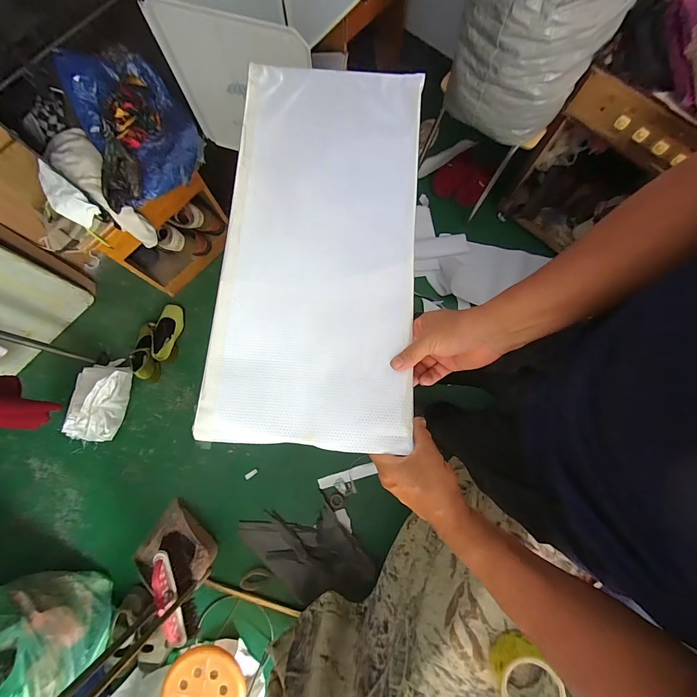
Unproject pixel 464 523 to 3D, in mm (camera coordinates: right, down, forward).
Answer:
(124, 186, 347)

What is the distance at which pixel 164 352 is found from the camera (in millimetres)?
1332

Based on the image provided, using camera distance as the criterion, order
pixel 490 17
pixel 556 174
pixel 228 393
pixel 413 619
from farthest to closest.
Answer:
pixel 556 174, pixel 490 17, pixel 413 619, pixel 228 393

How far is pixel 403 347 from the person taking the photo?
17.34 inches

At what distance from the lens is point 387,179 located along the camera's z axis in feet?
1.76

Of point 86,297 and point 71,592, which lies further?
point 86,297

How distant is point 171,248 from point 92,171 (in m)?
0.41

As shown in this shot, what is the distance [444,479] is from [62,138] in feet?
3.98

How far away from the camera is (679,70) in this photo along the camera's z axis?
31.93 inches

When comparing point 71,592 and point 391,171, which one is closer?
point 391,171

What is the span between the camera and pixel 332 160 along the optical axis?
544 millimetres

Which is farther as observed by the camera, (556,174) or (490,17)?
(556,174)

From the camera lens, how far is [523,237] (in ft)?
4.69

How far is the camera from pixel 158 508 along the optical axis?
128.4 cm

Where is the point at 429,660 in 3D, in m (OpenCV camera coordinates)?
(0.143, 0.552, 0.575)

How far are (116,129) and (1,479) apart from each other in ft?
4.73

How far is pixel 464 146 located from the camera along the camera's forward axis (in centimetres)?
150.0

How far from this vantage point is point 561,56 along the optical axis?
838 mm

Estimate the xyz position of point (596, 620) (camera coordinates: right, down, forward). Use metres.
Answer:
(0.207, 0.227, 0.271)

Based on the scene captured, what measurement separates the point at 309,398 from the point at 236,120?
0.85 meters

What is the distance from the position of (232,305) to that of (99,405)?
110.5 centimetres

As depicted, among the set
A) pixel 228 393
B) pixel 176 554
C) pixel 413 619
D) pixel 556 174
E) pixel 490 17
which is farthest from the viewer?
pixel 556 174

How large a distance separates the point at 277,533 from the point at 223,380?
41.44 inches
